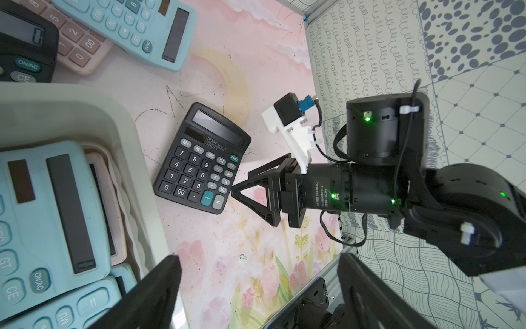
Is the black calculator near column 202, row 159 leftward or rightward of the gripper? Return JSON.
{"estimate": "left"}

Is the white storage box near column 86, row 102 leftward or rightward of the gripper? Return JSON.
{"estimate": "left"}

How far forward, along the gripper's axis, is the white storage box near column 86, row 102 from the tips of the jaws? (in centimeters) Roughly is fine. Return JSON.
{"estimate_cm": 7}

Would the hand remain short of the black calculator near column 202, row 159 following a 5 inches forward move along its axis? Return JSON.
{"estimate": true}

